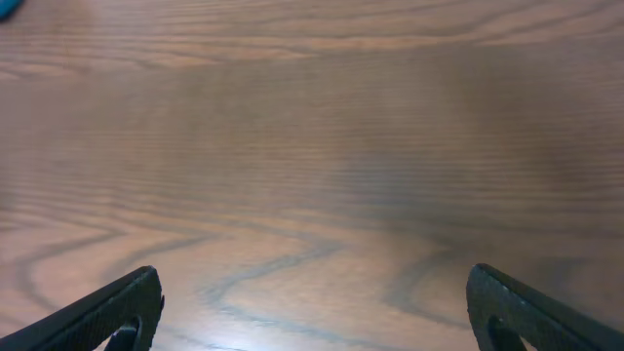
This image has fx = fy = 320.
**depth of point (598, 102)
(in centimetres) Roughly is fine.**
24 centimetres

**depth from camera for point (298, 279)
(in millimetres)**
238 millimetres

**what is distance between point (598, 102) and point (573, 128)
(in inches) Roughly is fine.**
1 inch

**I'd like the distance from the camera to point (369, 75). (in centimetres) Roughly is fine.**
29 centimetres

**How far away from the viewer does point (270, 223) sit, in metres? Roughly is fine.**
0.26 metres

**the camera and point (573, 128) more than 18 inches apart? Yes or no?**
no

